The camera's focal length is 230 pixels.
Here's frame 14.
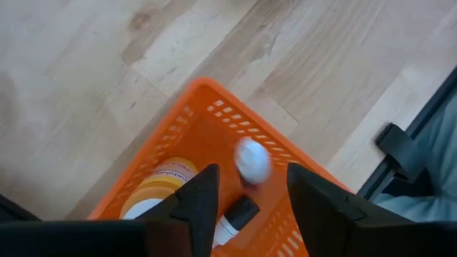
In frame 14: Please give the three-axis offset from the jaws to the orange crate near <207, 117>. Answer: 2.8 cm left, then 0.4 cm up, then 7.6 cm forward
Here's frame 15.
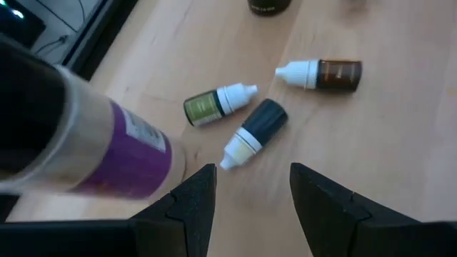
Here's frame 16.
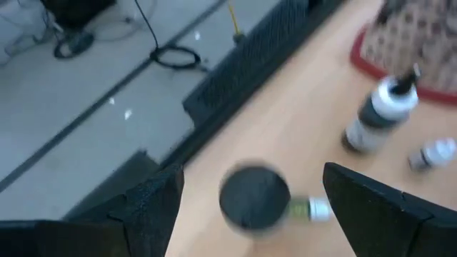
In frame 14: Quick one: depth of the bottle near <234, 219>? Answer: 17.1 cm
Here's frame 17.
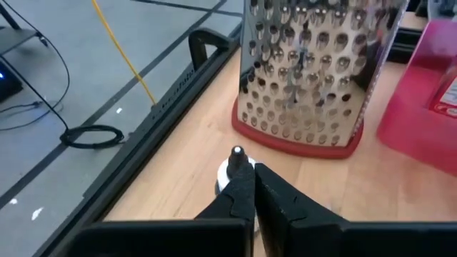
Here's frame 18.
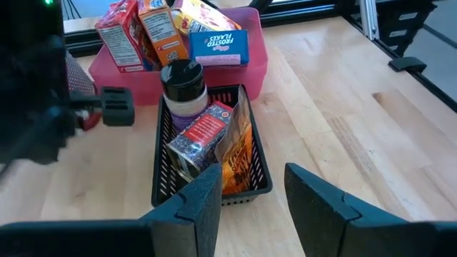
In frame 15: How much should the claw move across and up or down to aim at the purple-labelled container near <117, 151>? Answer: 5.6 cm left, then 1.5 cm up
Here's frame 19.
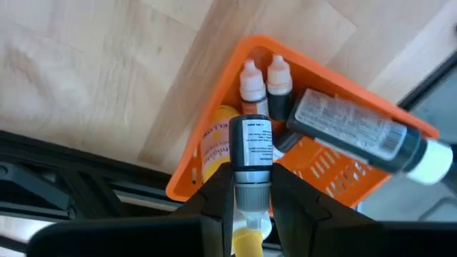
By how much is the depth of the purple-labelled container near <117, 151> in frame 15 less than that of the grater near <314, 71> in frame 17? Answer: 9.6 cm
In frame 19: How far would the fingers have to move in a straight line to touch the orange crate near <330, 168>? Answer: 12.6 cm
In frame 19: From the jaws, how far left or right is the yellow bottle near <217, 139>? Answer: 1.9 cm left
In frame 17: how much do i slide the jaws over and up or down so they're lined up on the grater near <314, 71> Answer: 5.9 cm right, then 3.6 cm up
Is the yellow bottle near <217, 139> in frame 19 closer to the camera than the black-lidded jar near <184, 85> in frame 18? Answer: yes
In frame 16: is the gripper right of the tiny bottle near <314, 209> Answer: no
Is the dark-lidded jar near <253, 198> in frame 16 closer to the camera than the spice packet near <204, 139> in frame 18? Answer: yes
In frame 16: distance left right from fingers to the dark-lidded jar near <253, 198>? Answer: 0.4 cm right
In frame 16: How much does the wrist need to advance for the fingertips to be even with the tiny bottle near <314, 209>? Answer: 8.5 cm
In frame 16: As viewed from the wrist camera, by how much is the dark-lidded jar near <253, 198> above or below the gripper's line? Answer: 3.2 cm down
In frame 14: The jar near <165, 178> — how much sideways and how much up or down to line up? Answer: 4.6 cm left, then 1.4 cm down
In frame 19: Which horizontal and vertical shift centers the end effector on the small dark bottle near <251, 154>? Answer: 0.1 cm left, then 1.3 cm up
